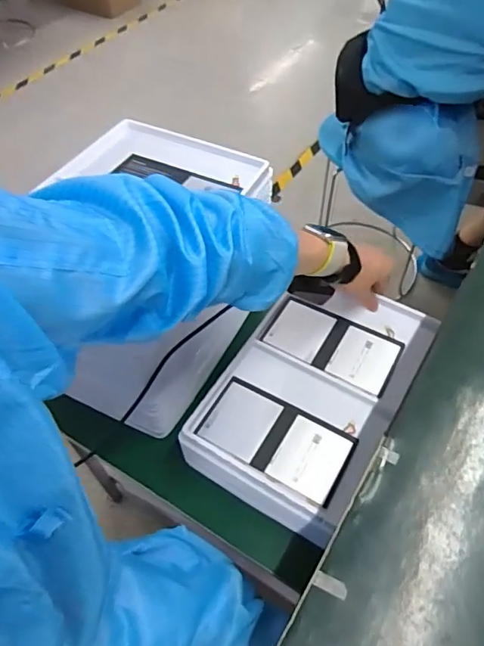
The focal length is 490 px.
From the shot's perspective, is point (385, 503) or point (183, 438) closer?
point (385, 503)

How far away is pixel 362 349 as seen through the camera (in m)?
0.659

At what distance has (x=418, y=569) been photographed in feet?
1.148

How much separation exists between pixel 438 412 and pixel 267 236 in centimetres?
21.9

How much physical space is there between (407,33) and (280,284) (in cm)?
69.6

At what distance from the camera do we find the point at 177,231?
36.7 cm

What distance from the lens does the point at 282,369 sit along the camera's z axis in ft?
2.110

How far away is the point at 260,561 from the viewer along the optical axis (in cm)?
58.2

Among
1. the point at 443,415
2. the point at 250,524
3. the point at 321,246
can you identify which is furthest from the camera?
the point at 250,524

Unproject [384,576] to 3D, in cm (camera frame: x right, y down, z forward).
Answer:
(10.2, 18.1, 34.8)

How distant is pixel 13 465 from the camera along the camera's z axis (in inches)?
10.25

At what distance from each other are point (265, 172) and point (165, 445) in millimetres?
400

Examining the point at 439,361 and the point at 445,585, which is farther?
the point at 439,361

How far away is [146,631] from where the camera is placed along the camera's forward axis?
399mm

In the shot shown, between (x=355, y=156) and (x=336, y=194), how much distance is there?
0.412 ft

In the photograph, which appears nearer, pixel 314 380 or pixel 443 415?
pixel 443 415

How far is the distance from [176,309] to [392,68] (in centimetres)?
80.4

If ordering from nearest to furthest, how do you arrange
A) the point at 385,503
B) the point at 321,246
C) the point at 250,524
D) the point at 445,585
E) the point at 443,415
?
1. the point at 445,585
2. the point at 385,503
3. the point at 443,415
4. the point at 321,246
5. the point at 250,524

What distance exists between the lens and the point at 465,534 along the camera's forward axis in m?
0.362

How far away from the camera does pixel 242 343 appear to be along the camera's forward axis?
66.6cm

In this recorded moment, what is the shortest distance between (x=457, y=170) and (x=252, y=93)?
1.949m

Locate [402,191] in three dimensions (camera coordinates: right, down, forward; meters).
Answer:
(0.341, -0.280, 1.036)

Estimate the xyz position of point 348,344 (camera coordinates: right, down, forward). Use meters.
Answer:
(0.145, 0.029, 0.667)
